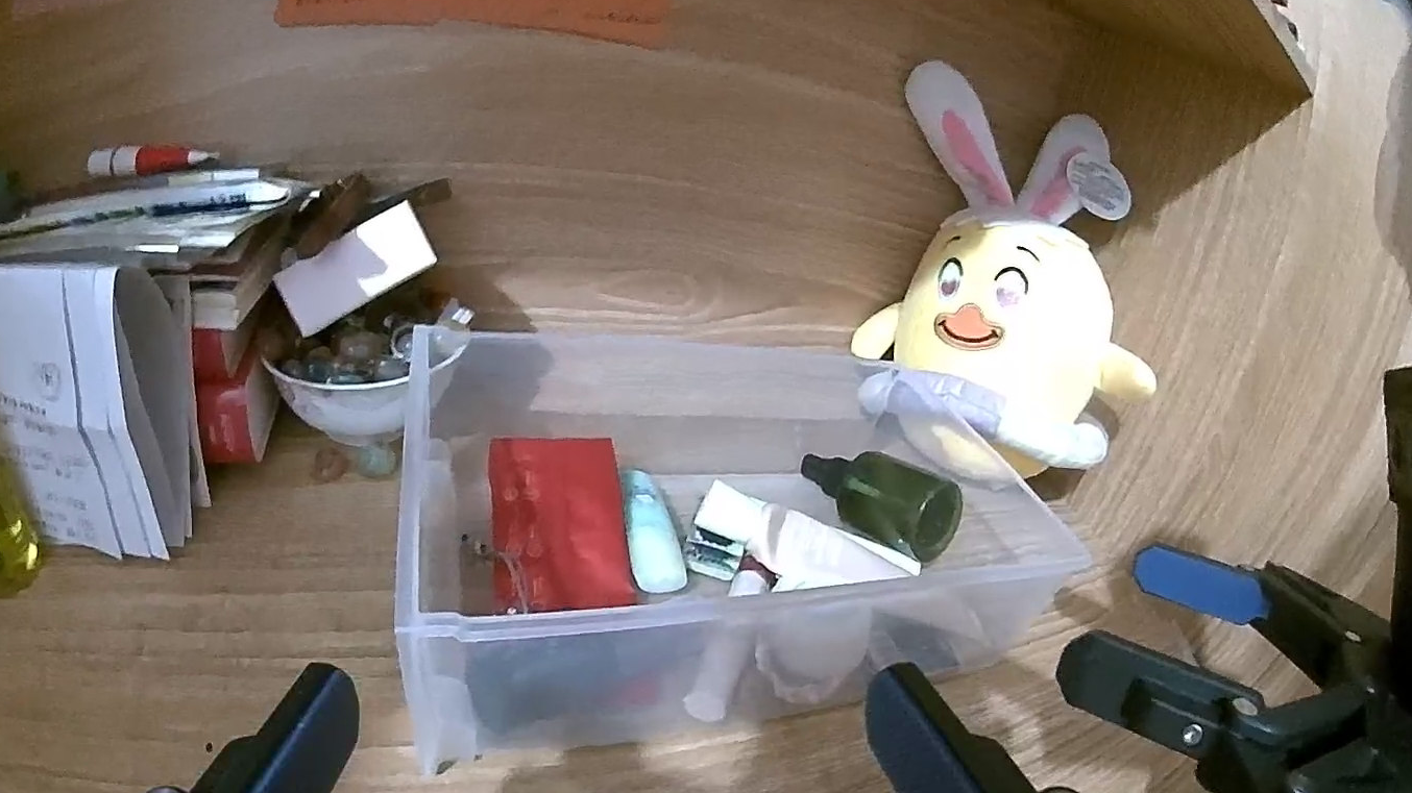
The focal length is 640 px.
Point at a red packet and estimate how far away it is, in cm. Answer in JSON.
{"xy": [557, 521], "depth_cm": 26.1}
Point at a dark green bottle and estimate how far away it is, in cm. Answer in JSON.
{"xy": [896, 505], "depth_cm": 27.9}
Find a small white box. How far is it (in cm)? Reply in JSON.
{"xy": [356, 276], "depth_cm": 26.7}
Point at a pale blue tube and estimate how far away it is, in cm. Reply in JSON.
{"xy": [653, 531], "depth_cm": 27.2}
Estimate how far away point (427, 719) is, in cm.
16.5
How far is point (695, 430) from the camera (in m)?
0.325
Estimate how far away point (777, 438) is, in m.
0.342
